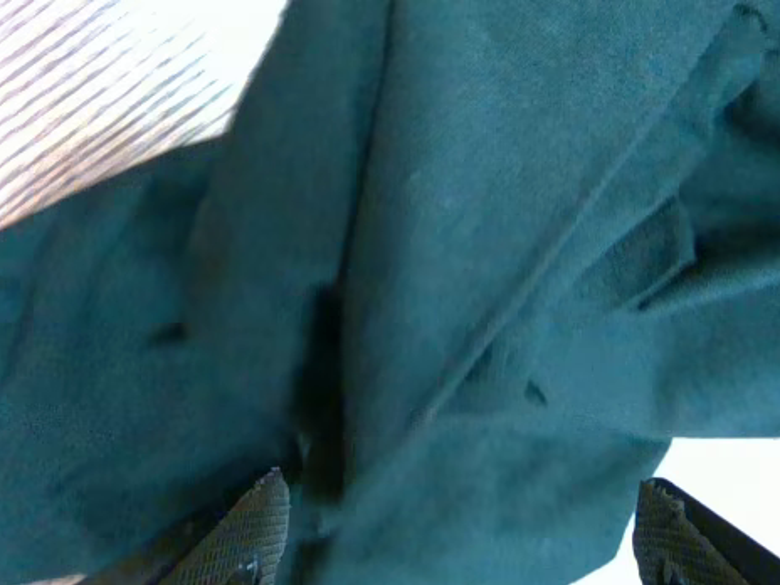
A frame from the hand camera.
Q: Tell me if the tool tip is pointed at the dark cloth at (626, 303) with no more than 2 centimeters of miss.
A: Nope.
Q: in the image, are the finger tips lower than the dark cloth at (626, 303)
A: Yep.
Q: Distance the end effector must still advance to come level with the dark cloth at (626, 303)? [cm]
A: About 8 centimeters.
